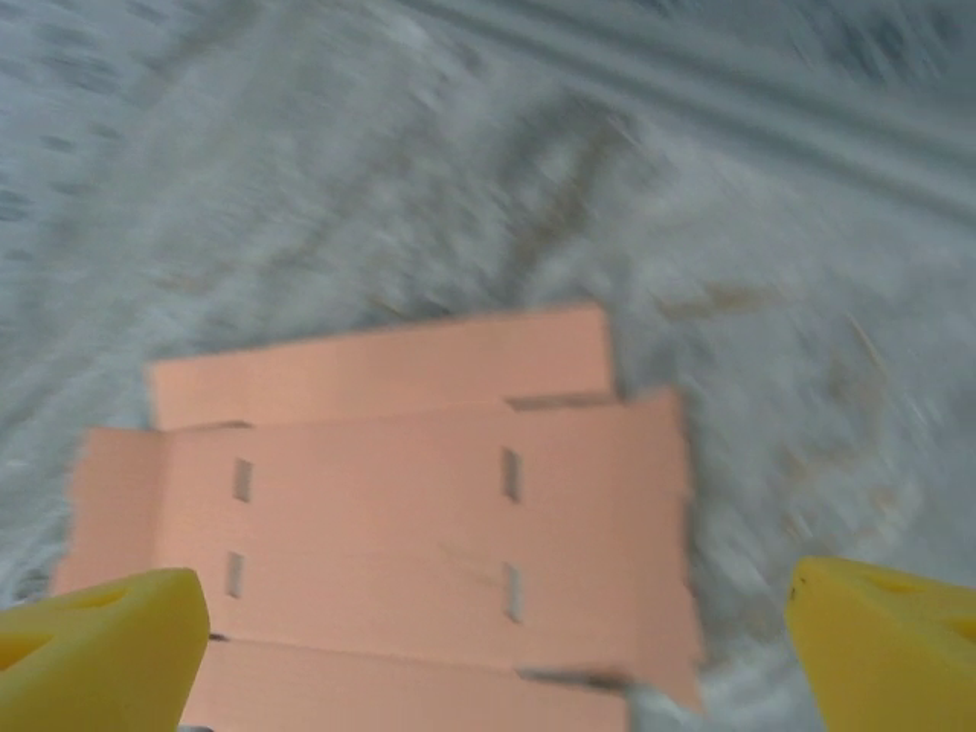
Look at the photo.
Q: How far to go forward till I'm level with the sheet located at x=397, y=487?
A: Roughly 5.8 in.
Q: Relative to the gripper, how far over to the left or right is the sheet located at x=397, y=487?
A: Left by 1.6 in.
